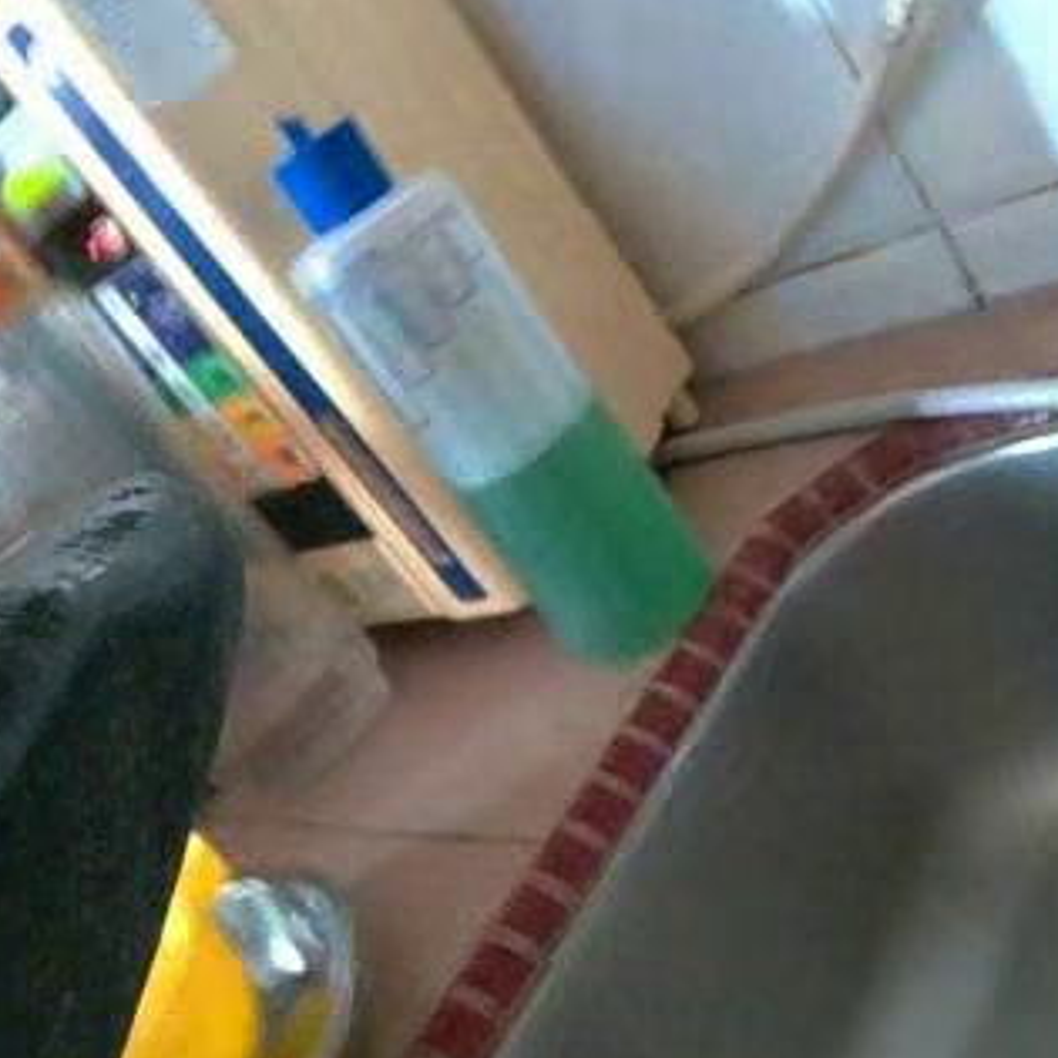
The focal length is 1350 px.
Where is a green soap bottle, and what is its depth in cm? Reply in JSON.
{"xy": [498, 441], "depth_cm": 42.0}
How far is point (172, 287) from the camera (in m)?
0.466
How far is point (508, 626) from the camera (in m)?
0.531
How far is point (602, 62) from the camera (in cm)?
53.6
